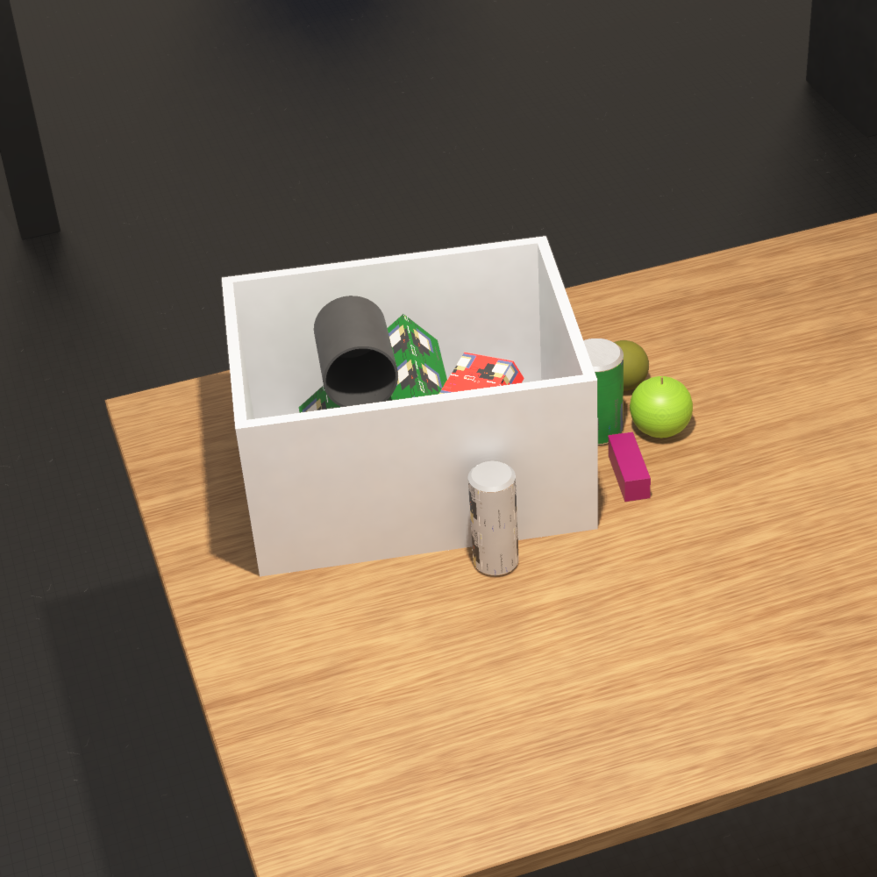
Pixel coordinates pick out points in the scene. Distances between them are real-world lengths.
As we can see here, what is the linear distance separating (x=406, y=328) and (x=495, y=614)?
37.6 cm

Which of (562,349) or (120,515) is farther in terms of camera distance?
(120,515)

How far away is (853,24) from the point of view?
12.846 feet

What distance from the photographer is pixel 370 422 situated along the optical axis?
1.985 metres

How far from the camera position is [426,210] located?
3859 millimetres

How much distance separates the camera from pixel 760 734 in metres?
1.872

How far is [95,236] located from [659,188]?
120.8cm

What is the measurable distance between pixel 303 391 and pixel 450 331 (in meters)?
0.203

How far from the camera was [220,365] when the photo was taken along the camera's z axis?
346.6cm

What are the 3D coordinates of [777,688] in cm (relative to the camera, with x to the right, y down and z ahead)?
(36.0, 26.5, 192.1)

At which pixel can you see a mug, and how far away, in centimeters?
(355, 367), 212.4 centimeters

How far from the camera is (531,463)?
6.742 ft

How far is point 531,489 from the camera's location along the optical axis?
2.080 m

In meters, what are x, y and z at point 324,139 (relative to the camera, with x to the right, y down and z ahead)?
(-0.261, -0.682, 4.122)

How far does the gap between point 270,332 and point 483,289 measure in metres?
0.269

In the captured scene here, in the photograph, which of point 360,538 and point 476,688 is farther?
point 360,538

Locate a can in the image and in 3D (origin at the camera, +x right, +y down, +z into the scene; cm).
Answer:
(494, 517), at (6.2, 8.9, 202.0)

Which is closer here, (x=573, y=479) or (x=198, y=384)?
(x=573, y=479)

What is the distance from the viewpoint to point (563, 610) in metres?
2.030
